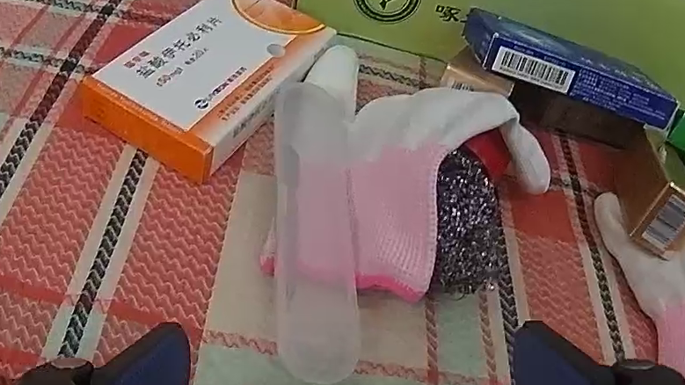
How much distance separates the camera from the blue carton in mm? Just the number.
299

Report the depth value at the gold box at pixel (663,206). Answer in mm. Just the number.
258

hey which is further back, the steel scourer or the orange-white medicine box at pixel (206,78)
orange-white medicine box

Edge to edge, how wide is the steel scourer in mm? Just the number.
23

